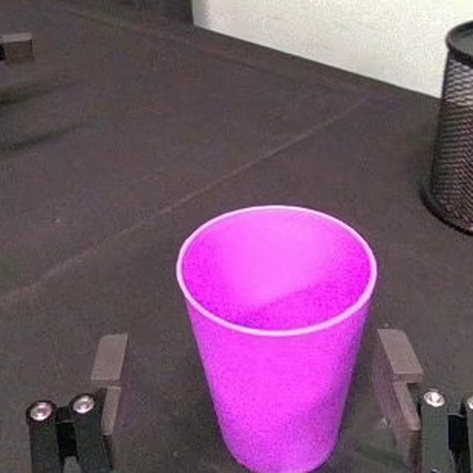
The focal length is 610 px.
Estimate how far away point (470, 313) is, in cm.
27.8
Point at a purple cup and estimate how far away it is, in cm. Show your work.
Position in the image: (276, 279)
Opposite edges: (258, 207), (329, 455)
Apparent size = sqrt((329 - 258)^2 + (455 - 207)^2) = 258 px
Real size: about 9.2 cm
Depth = focal length * real size / apparent size = 610 * 9.2 / 258 = 21.8 cm
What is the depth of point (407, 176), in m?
0.383
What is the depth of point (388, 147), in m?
0.418
